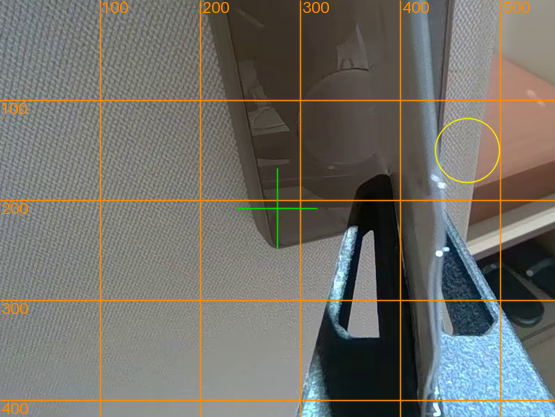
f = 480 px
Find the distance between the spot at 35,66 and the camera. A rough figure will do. approximately 14 centimetres
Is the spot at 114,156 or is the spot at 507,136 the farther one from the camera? the spot at 507,136
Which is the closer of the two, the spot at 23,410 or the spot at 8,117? the spot at 8,117
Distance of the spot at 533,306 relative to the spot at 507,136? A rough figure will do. approximately 44 centimetres
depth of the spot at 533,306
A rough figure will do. approximately 99 centimetres
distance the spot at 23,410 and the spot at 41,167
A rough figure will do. approximately 12 centimetres
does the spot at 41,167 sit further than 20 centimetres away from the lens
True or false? false
